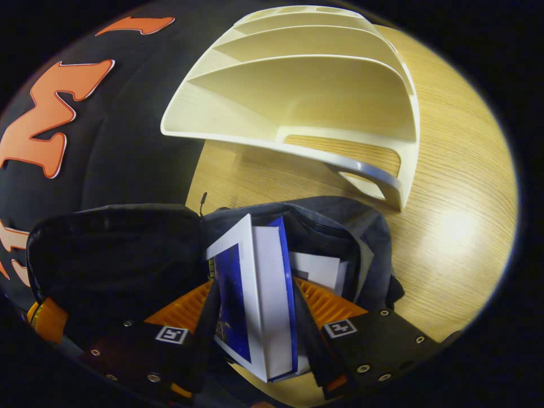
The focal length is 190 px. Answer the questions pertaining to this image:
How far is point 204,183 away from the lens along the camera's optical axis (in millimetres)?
448

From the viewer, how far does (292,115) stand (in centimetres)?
21.8

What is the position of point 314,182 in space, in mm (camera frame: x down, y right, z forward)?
(-33, 58, 242)

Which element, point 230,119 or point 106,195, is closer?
point 230,119

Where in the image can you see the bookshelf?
[311, 96]

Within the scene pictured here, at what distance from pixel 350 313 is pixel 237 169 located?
0.343 meters

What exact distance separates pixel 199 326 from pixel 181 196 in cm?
49.6

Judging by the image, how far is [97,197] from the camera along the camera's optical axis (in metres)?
0.288

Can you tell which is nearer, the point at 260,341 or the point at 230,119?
the point at 260,341

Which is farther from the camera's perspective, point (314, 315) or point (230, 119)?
point (230, 119)

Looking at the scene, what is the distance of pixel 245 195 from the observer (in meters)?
0.335

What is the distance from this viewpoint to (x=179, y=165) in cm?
45.3

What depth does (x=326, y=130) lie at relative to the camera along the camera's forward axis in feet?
0.705

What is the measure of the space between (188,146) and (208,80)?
34.3 cm

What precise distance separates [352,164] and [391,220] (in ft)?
0.496

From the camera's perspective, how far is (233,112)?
0.202 m

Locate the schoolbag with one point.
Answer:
(119,255)

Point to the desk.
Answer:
(447, 215)

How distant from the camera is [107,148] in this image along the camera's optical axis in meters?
0.273

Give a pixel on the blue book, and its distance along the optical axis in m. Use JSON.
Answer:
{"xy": [255, 294], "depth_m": 0.091}

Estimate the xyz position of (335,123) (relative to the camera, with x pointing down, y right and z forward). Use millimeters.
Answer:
(-113, 84, 199)
